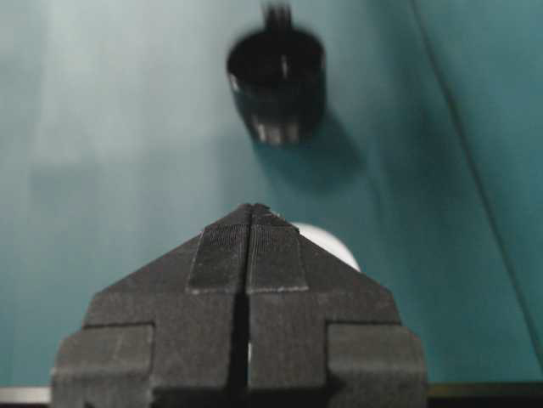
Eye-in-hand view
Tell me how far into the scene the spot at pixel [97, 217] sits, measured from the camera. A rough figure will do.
41cm
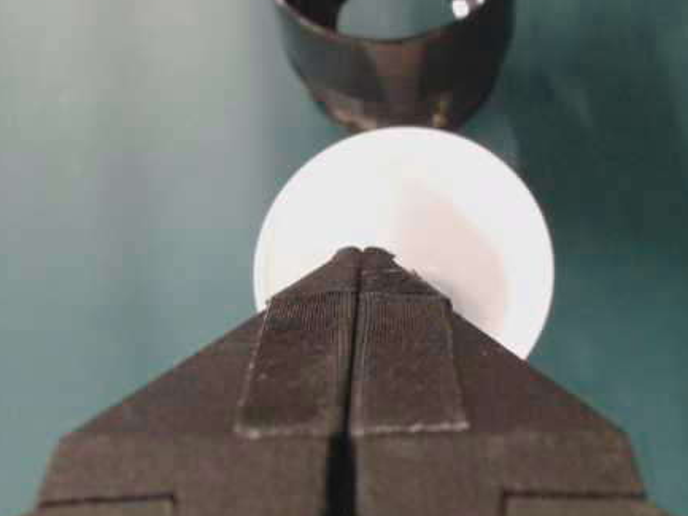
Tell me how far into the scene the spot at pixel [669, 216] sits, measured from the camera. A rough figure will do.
34cm
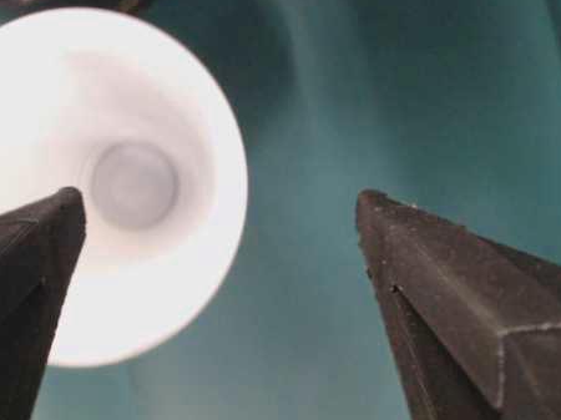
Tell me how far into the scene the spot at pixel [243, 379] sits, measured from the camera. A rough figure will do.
26cm
